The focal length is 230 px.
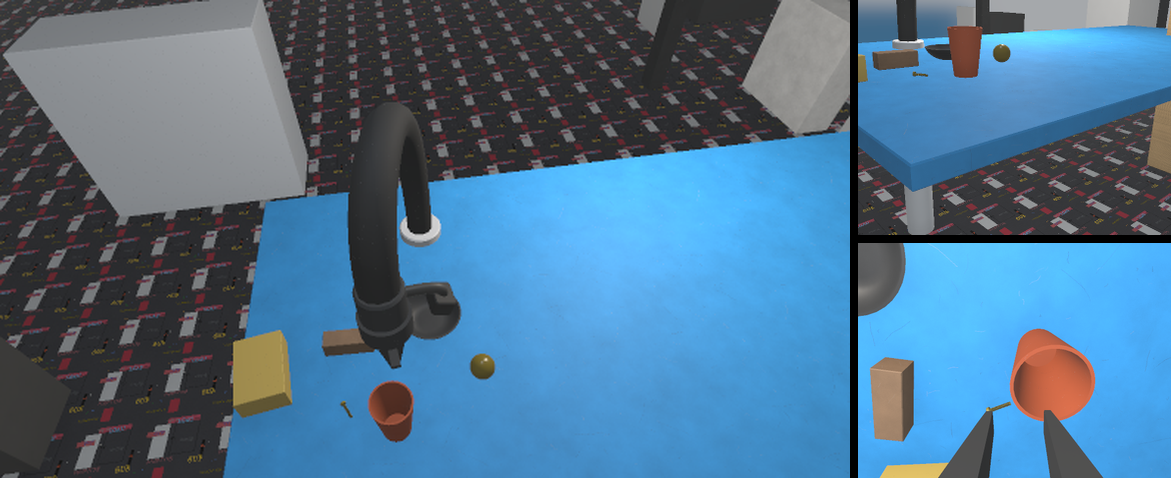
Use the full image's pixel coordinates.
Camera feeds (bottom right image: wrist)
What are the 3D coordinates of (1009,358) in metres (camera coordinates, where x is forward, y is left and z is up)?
(0.274, 0.006, 0.002)

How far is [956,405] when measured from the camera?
0.964 feet

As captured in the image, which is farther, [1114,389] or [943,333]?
[1114,389]

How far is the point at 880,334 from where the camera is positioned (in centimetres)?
25.9

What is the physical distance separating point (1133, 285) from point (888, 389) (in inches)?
10.99

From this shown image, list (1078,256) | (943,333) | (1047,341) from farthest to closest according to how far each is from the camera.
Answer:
1. (943,333)
2. (1078,256)
3. (1047,341)

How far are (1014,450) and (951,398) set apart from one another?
114 mm

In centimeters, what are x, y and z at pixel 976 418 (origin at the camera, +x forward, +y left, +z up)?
(30.2, 4.9, -7.4)

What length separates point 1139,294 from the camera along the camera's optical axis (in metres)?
0.252

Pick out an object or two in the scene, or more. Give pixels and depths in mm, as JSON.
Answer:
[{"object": "block", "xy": [892, 398], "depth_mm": 249}, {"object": "cup", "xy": [1050, 376], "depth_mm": 250}, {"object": "bolt", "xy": [998, 407], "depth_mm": 289}]

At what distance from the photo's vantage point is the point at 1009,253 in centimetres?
23.4

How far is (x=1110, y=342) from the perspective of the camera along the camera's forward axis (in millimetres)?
270

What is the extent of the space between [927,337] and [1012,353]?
9.7 centimetres

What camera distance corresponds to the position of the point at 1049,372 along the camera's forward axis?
0.257m

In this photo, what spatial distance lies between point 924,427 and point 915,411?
26 millimetres

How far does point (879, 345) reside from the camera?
263 mm

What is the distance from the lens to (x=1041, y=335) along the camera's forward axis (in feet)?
0.706

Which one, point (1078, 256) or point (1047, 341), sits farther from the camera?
point (1078, 256)
